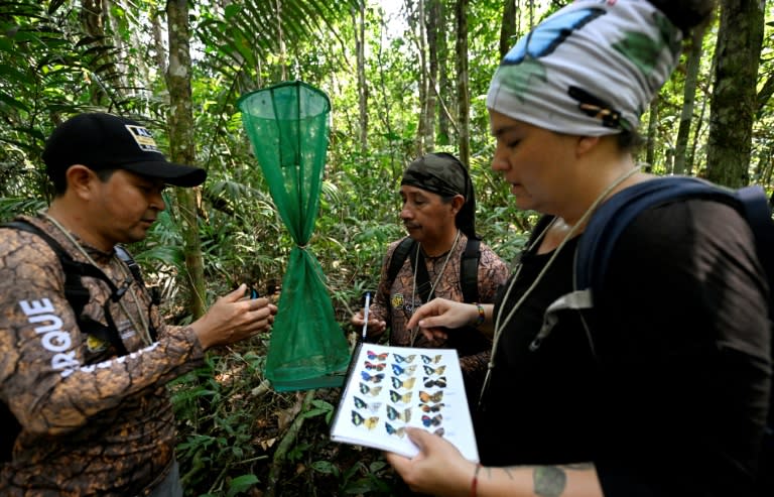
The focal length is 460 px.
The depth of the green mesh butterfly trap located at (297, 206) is 120.2 cm.
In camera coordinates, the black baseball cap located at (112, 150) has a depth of 90.8 cm.
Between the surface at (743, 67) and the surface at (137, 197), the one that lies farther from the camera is the surface at (743, 67).
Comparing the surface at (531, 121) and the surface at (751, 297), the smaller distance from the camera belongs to the surface at (751, 297).
